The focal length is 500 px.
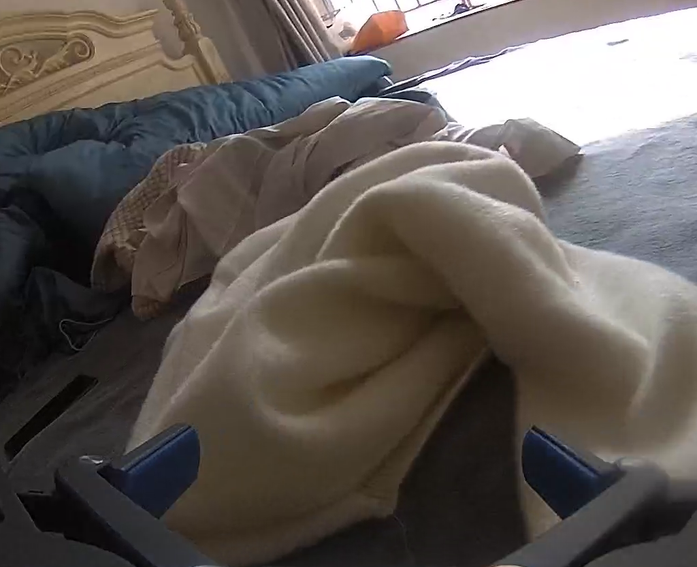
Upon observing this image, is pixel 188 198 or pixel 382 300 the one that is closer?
pixel 382 300

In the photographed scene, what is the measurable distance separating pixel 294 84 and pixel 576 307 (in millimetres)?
1273

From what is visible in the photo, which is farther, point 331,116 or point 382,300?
point 331,116

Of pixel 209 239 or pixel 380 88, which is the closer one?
pixel 209 239

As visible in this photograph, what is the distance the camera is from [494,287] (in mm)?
202

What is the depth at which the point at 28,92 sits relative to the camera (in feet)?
4.003

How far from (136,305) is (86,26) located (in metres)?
1.298

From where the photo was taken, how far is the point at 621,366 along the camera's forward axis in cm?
17.5

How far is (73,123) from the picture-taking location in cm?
112.8

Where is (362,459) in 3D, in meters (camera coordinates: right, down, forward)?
(0.006, 0.082, 0.227)

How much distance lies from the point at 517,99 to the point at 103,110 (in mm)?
1049

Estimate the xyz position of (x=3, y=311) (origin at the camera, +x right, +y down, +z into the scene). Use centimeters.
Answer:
(-60.5, 4.0, 73.8)

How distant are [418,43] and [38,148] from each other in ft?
5.670

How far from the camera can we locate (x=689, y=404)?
0.179m

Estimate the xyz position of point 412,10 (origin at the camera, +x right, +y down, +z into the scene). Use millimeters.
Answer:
(366, -1608, 2664)

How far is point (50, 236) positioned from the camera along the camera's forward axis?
33.87 inches

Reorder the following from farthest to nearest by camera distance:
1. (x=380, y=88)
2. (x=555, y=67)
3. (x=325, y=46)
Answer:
(x=325, y=46), (x=380, y=88), (x=555, y=67)

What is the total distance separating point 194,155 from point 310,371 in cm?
76.4

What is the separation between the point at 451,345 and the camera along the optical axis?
0.239 metres

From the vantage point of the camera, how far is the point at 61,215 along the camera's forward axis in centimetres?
84.8

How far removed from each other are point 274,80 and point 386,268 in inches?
50.97

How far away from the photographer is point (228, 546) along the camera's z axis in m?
0.202

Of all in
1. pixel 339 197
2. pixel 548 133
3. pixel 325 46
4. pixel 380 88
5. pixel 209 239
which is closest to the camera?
pixel 339 197
